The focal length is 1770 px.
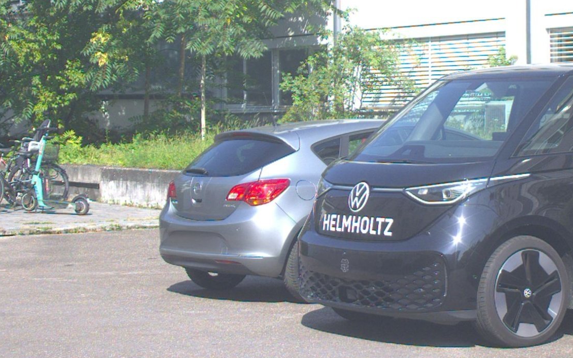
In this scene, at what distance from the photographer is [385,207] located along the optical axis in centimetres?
1204

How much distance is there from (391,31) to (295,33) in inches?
193

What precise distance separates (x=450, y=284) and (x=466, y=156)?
38.8 inches

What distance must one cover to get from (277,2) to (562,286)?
16.3 m

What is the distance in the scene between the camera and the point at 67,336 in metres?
12.4

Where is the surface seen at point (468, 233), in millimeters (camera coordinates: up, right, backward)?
(-349, 1175, -11388)

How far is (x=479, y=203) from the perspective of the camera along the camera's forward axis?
11.5m

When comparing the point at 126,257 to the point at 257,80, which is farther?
the point at 257,80

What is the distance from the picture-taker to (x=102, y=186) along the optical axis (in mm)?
28350

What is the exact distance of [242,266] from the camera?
14091 millimetres

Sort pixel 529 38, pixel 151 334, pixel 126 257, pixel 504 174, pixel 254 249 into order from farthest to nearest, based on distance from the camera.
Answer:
pixel 529 38
pixel 126 257
pixel 254 249
pixel 151 334
pixel 504 174

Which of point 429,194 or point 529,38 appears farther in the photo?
point 529,38

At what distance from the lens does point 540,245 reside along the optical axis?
11.6m

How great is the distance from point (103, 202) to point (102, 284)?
8.71 meters

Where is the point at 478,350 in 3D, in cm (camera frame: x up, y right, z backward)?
(-112, 127, -1167)

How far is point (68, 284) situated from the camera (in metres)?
16.5

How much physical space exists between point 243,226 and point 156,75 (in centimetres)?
2204

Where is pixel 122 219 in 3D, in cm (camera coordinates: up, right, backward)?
(-54, -220, -2372)

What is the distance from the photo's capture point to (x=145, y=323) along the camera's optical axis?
516 inches

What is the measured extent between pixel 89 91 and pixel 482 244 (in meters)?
19.9

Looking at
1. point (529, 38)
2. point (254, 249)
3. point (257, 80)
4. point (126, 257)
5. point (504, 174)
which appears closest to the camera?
point (504, 174)

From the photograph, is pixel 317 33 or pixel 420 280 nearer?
pixel 420 280

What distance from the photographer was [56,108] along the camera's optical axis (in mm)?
30291
